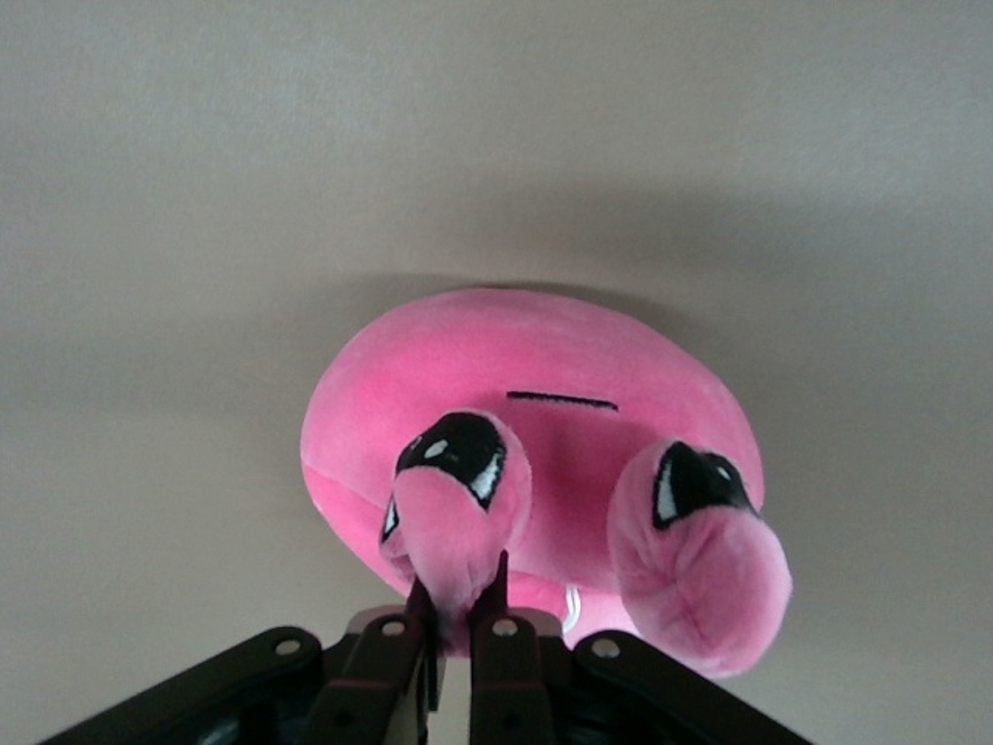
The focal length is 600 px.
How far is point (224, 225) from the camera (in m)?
0.284
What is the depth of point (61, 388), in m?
0.311
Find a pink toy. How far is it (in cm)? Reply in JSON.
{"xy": [532, 426], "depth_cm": 21.1}
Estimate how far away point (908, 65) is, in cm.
26.7
